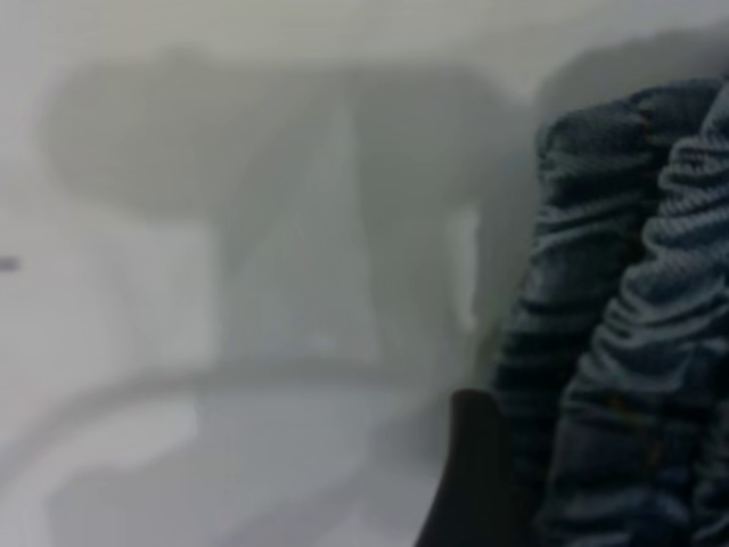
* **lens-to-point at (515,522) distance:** 8.6 cm.
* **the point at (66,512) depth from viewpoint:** 12.9 cm.
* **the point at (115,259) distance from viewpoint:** 13.2 cm.
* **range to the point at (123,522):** 13.1 cm.
